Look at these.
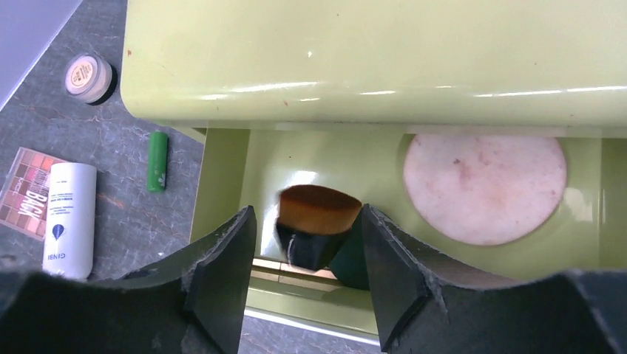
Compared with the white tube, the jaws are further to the right in the image.
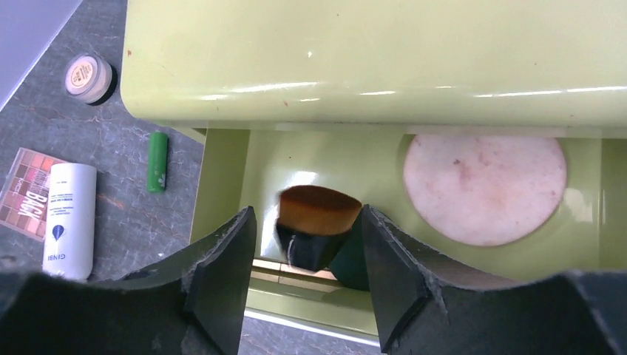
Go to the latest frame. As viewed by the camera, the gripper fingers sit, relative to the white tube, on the right.
